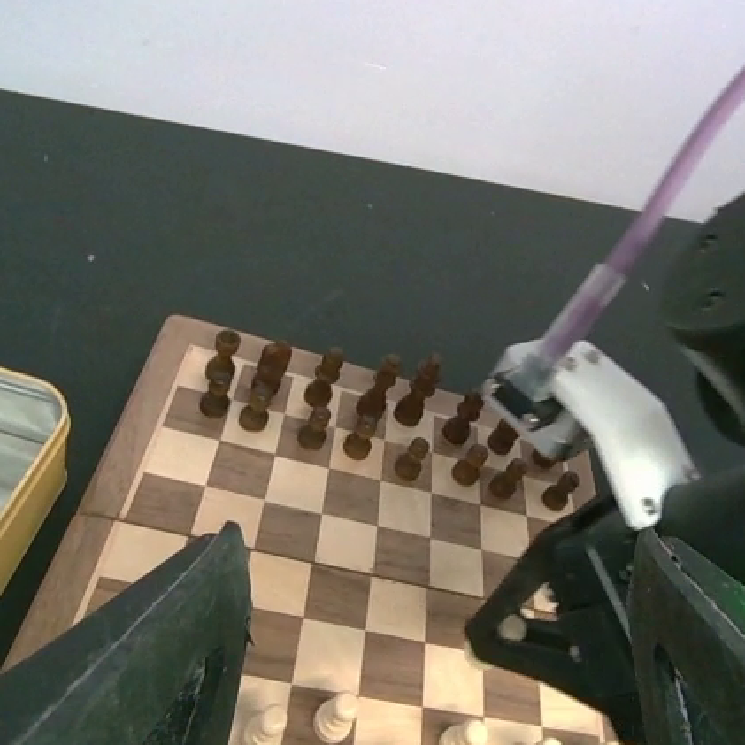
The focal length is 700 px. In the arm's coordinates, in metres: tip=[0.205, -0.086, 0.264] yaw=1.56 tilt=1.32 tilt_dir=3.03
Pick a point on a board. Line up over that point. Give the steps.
Board: at (374, 567)
Spot straight below the gripper: below the image
Error right in the image ~ 0.053 m
Error up in the image ~ 0.140 m
Image right, in the arm's axes = (cos(yaw), sin(yaw)) = (cos(1.56), sin(1.56)) = (0.011, 1.000)
Image up, in the arm's axes = (-sin(yaw), cos(yaw)) = (-1.000, 0.011)
Move = error right * image right + error up * image up = 0.053 * (0.011, 1.000) + 0.140 * (-1.000, 0.011) = (-0.139, 0.055) m
Target = tip + move = (0.205, -0.086) + (-0.139, 0.055) = (0.066, -0.031) m
Distance to move = sqrt((-0.139)**2 + 0.055**2) = 0.149 m
Lined up already (within 0.02 m)? 0.149 >= 0.02, so no
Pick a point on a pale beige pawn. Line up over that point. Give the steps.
Pale beige pawn: at (335, 717)
Spot straight below the gripper: below the image
Error right in the image ~ 0.040 m
Error up in the image ~ 0.062 m
Image right, in the arm's axes = (cos(yaw), sin(yaw)) = (cos(1.56), sin(1.56)) = (0.011, 1.000)
Image up, in the arm's axes = (-sin(yaw), cos(yaw)) = (-1.000, 0.011)
Move = error right * image right + error up * image up = 0.040 * (0.011, 1.000) + 0.062 * (-1.000, 0.011) = (-0.062, 0.041) m
Target = tip + move = (0.205, -0.086) + (-0.062, 0.041) = (0.143, -0.045) m
Distance to move = sqrt((-0.062)**2 + 0.041**2) = 0.074 m
Lined up already (within 0.02 m)? 0.074 >= 0.02, so no
